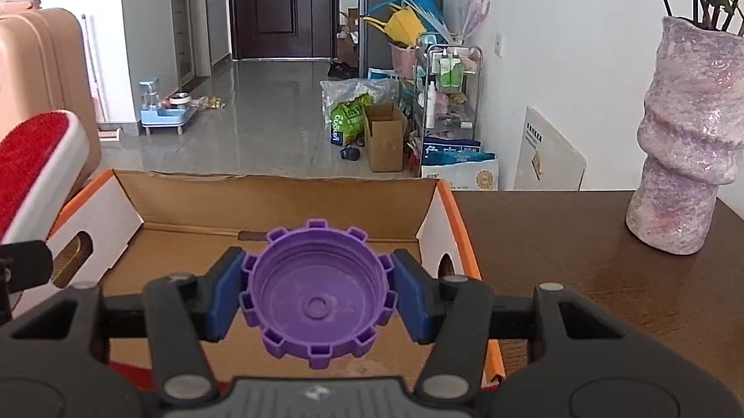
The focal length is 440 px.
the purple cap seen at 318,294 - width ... 45 mm.
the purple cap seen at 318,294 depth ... 136 mm.
